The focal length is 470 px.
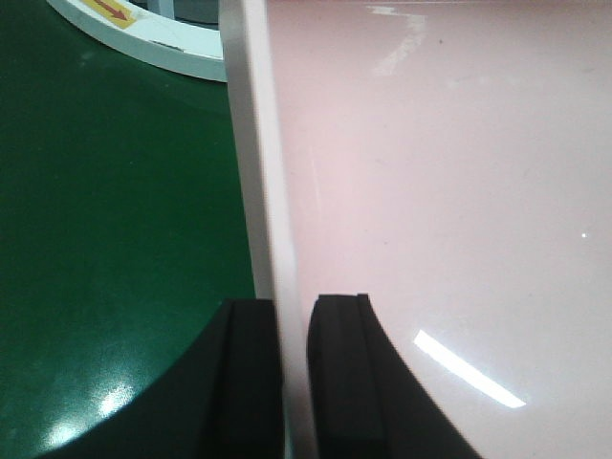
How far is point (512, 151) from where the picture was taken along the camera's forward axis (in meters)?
0.20

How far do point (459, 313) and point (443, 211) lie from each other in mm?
42

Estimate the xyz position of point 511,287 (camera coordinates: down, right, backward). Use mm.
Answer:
(33, 90, -199)

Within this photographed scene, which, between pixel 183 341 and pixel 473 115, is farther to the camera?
pixel 183 341

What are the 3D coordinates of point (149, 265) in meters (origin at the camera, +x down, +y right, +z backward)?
(0.046, -0.117, -0.378)

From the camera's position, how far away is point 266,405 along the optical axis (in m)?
0.08

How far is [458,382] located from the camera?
18.5cm

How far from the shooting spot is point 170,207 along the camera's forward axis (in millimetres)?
406

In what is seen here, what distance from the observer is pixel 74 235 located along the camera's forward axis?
38.0cm

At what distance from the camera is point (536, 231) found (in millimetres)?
206

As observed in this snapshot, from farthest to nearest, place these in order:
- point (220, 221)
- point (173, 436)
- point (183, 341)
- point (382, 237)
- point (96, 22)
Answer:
point (96, 22)
point (220, 221)
point (183, 341)
point (382, 237)
point (173, 436)

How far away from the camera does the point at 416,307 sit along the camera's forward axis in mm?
191

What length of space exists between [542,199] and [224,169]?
286 millimetres

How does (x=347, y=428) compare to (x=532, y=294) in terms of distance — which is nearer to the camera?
(x=347, y=428)

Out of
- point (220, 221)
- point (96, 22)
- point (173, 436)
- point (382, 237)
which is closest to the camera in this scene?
point (173, 436)

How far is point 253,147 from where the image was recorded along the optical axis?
129mm

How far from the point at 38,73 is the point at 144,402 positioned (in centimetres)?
47.6

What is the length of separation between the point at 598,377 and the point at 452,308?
68 mm

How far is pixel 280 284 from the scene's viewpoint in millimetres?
106

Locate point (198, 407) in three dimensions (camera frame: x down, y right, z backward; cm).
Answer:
(2.9, -1.4, -7.0)

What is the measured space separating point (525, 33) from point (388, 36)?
0.07 m

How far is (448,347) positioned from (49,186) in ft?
1.14
